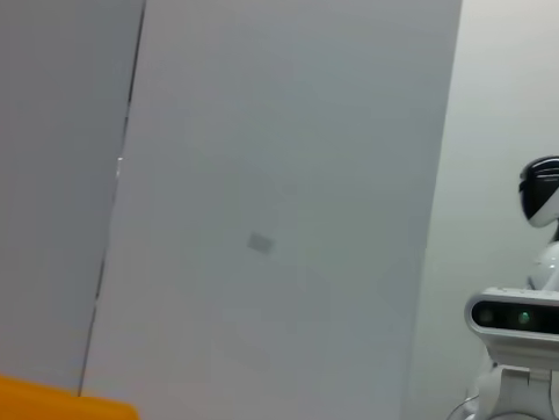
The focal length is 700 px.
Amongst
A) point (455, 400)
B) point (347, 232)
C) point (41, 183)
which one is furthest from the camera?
point (455, 400)

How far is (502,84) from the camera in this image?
252.9 centimetres

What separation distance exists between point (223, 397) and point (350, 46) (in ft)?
1.50

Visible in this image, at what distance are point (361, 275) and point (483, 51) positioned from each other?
1921 mm

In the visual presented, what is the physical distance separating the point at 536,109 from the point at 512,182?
0.877 ft

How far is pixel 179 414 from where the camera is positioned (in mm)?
862

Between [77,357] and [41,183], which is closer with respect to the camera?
[41,183]

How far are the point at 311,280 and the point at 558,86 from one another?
1958 mm

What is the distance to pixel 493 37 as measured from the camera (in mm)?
2544

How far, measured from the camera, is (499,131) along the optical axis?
252.8 cm

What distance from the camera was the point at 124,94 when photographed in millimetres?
910

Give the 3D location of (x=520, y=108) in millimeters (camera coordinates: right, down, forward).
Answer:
(849, -358, 2516)

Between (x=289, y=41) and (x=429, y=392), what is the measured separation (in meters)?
1.90

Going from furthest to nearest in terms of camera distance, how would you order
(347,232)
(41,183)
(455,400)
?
(455,400) > (347,232) > (41,183)

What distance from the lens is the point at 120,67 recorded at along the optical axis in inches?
35.03

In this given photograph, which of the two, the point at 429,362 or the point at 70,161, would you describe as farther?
the point at 429,362

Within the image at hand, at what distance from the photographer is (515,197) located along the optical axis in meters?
2.52

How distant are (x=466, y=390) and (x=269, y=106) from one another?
1.90 metres

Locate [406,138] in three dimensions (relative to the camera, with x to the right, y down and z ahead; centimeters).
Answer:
(15.3, -8.6, 85.5)

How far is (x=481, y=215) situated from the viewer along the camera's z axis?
2.52 meters

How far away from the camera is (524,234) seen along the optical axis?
250.2cm

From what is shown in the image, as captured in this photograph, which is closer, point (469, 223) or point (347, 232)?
point (347, 232)

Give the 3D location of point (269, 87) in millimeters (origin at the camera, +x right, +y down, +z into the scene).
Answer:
(-12, -153, 890)
